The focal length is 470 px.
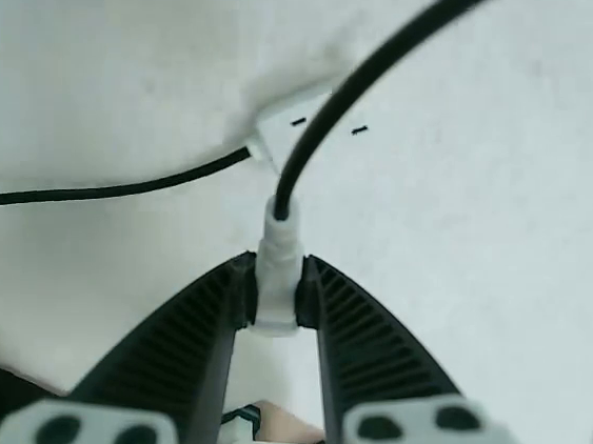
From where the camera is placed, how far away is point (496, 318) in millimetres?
242

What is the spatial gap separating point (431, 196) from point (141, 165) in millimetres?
132

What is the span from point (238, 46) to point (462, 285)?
15.4 centimetres

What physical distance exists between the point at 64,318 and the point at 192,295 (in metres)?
0.163

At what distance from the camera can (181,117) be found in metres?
0.205

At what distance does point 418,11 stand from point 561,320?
0.552 feet

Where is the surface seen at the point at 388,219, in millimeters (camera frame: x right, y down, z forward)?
(43, -1, 223)

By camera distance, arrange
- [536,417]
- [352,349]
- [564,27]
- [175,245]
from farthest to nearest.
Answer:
1. [536,417]
2. [175,245]
3. [564,27]
4. [352,349]

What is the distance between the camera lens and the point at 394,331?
0.334 ft

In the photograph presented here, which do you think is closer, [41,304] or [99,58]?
[99,58]

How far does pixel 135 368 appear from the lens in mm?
91

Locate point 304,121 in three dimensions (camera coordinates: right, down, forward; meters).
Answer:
(0.004, -0.044, 0.205)

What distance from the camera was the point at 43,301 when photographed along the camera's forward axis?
0.788 feet

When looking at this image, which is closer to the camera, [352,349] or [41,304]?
[352,349]

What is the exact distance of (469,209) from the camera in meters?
0.220

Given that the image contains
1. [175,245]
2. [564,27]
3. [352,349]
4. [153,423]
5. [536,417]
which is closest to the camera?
[153,423]

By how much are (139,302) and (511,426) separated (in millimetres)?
213

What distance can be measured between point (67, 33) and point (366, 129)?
0.129 meters

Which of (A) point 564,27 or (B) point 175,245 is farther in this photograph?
(B) point 175,245

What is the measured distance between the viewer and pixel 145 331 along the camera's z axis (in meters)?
0.100

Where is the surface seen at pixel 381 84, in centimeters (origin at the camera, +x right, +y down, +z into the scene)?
(3.6, -5.8, 19.9)

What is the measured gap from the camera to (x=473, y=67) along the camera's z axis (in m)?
0.196

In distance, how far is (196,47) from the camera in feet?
0.637
